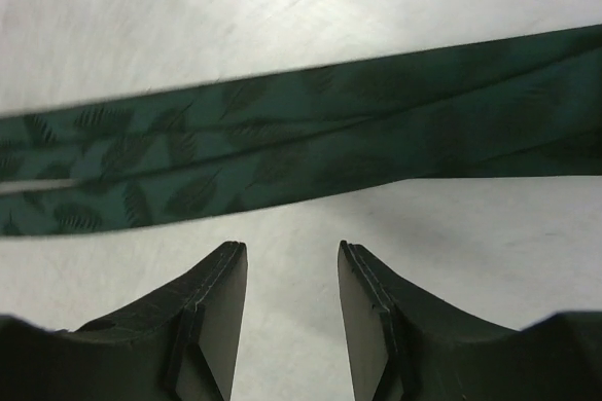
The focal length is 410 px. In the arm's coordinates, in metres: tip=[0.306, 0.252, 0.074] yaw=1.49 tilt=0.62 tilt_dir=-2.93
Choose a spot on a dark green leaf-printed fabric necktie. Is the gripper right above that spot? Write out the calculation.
Dark green leaf-printed fabric necktie: at (531, 105)
Spot straight below the gripper: (310, 195)
Gap right in the image ~ 0.097 m
Gap up in the image ~ 0.049 m
Image right, in the arm's axes = (cos(yaw), sin(yaw)) = (cos(1.49), sin(1.49)) = (0.081, 0.997)
Image up, in the arm's axes = (-sin(yaw), cos(yaw)) = (-0.997, 0.081)
Move = gap right * image right + gap up * image up = 0.097 * (0.081, 0.997) + 0.049 * (-0.997, 0.081) = (-0.041, 0.101) m
New position = tip + move = (0.306, 0.252) + (-0.041, 0.101) = (0.265, 0.353) m
Length of the move = sqrt((-0.041)**2 + 0.101**2) = 0.109 m
Lined up (within 0.02 m)? 0.109 >= 0.02, so no
